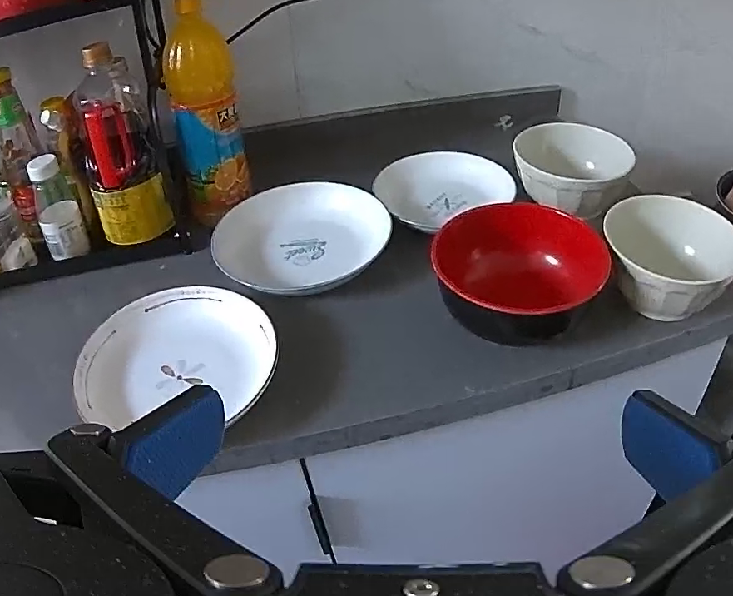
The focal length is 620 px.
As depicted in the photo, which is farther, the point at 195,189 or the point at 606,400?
the point at 195,189

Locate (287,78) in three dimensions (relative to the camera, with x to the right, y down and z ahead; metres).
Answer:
(-0.117, -0.310, 0.838)

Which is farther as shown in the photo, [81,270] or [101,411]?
[81,270]

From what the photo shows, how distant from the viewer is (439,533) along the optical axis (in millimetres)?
704

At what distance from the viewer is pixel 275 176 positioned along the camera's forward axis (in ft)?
2.790

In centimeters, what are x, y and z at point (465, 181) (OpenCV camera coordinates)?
(12.9, -15.1, 78.7)

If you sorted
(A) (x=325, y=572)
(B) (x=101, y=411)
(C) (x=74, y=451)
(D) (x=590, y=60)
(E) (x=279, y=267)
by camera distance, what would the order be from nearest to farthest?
(A) (x=325, y=572) < (C) (x=74, y=451) < (B) (x=101, y=411) < (E) (x=279, y=267) < (D) (x=590, y=60)

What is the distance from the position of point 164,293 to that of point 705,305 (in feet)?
1.888

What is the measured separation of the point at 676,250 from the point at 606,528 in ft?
1.479

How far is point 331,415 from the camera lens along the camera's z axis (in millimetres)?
534

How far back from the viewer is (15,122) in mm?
639

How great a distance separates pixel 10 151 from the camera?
652mm

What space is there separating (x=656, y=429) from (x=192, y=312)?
560 millimetres

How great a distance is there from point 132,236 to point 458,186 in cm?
41.6

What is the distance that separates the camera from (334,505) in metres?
0.617

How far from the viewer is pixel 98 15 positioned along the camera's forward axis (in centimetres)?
71.1

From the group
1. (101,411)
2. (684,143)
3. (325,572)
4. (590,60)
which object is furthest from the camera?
(684,143)

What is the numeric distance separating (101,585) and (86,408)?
52.0cm

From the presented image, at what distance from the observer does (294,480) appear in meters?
0.575

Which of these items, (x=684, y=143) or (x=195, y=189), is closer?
(x=195, y=189)

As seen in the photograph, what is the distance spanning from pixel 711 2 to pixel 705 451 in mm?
1107

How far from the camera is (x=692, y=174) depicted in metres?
1.126

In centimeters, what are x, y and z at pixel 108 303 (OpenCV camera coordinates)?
(-29.8, 1.0, 66.9)
